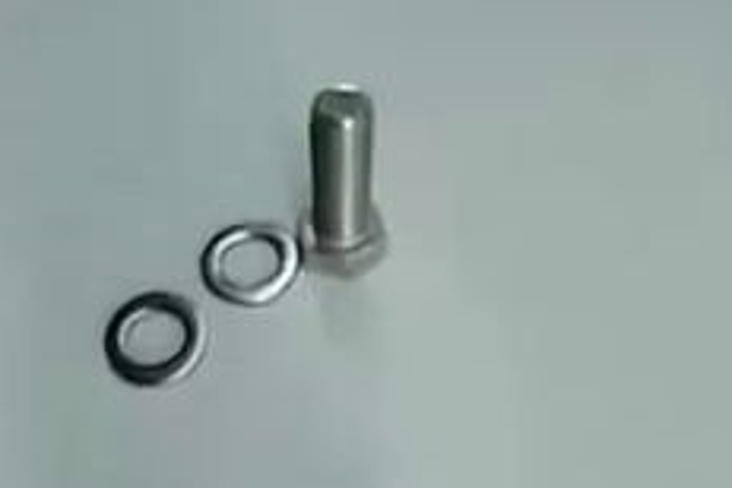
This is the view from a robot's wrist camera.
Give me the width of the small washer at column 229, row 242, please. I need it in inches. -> Approx. 1.4 inches.
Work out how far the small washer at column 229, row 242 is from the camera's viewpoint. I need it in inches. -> Approx. 9.5 inches.
